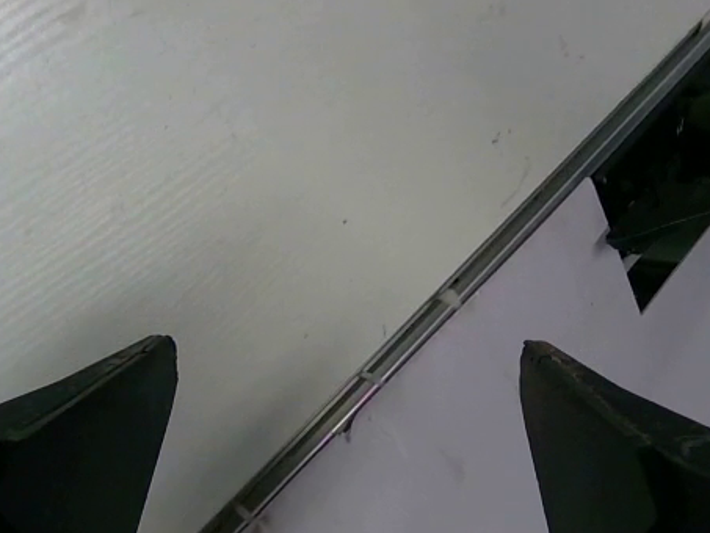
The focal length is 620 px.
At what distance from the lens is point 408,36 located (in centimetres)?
32.1

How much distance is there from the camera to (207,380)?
28.6cm

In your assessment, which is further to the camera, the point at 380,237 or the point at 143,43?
the point at 380,237

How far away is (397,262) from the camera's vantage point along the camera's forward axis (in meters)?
0.333

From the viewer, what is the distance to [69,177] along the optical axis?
249 mm

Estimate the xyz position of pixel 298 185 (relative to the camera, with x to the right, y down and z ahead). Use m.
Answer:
(-0.027, -0.039, 0.299)

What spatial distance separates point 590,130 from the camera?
1.303 feet

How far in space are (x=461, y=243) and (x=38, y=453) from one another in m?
0.288

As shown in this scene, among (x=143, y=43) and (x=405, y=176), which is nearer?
(x=143, y=43)

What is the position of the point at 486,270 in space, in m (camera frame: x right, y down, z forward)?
(0.077, 0.002, 0.359)

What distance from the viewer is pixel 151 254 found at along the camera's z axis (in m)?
0.268

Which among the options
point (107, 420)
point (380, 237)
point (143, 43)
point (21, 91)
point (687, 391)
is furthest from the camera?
point (687, 391)

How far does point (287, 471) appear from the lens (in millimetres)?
308

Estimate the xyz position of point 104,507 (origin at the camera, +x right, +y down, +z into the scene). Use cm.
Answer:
(-4.6, 4.4, 11.1)

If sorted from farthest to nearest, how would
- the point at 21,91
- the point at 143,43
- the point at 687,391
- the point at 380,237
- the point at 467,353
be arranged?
the point at 687,391 > the point at 467,353 > the point at 380,237 > the point at 143,43 > the point at 21,91

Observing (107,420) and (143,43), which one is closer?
(107,420)

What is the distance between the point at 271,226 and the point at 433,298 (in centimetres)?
10.5

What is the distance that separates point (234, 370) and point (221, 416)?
0.073ft

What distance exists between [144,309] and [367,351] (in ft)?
0.388

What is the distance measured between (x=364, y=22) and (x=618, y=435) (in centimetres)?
26.6

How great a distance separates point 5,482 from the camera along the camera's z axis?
0.269ft

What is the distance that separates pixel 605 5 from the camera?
392 millimetres

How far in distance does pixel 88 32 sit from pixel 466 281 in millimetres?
226
